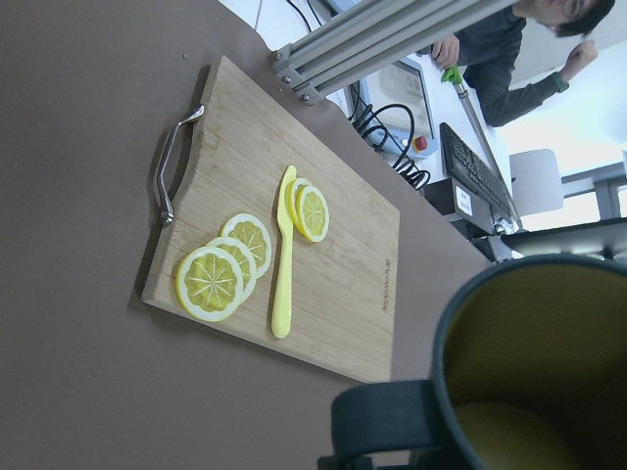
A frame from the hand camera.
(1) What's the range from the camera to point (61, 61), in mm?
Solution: About 317 millimetres from the camera.
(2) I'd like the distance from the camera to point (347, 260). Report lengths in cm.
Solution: I'd estimate 51.7 centimetres.
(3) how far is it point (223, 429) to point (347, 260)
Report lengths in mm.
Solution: Somewhere around 227 millimetres.
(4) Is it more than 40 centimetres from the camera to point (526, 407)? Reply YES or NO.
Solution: NO
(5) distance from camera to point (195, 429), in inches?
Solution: The depth is 13.5 inches.
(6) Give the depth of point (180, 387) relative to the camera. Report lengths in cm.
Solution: 34.0 centimetres from the camera.
